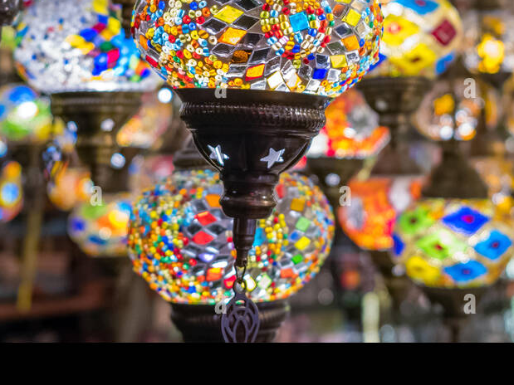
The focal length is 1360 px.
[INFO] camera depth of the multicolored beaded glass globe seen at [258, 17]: 87.0 cm
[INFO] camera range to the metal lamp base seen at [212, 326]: 108.9 cm
